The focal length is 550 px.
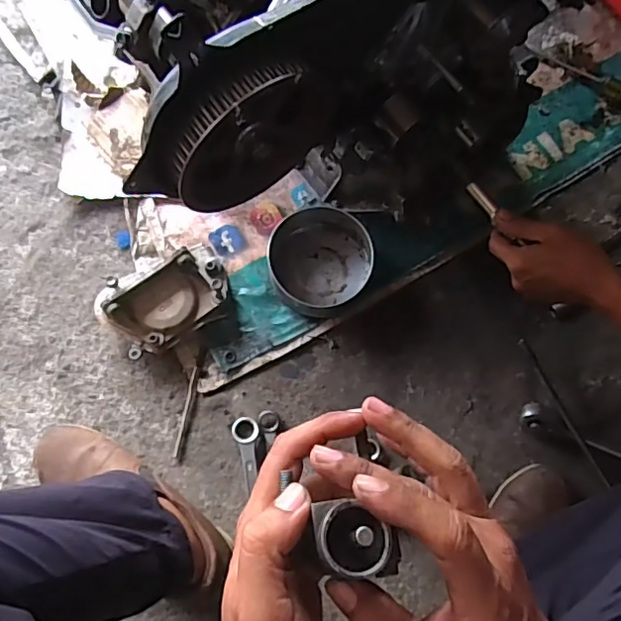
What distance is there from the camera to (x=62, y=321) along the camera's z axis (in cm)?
76.9

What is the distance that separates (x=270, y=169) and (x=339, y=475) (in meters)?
0.25

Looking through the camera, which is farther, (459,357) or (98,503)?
(459,357)

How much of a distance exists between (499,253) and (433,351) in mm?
251

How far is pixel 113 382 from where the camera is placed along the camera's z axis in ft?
2.47

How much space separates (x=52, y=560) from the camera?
0.39m

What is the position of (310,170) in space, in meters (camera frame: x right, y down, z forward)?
(0.000, -0.197, 0.775)

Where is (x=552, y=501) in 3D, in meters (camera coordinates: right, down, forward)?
(0.292, 0.230, 0.673)

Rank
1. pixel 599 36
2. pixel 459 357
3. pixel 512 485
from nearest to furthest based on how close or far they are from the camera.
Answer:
pixel 512 485 → pixel 459 357 → pixel 599 36

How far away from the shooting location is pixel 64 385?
75.2cm

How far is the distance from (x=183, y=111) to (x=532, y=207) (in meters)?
0.65

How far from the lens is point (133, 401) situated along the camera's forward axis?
2.454ft

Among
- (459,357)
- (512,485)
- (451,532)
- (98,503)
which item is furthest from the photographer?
(459,357)

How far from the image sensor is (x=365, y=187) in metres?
0.73

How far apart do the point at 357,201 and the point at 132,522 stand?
1.562 feet

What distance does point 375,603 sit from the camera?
269mm

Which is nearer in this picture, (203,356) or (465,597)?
(465,597)

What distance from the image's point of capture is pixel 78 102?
31.83 inches

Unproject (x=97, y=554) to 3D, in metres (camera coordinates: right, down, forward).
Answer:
(-0.168, 0.192, 0.438)

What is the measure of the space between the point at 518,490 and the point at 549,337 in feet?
0.73

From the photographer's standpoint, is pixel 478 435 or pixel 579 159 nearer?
pixel 478 435

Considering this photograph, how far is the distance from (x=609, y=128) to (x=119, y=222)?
75.3 cm

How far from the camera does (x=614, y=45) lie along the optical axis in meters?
0.86
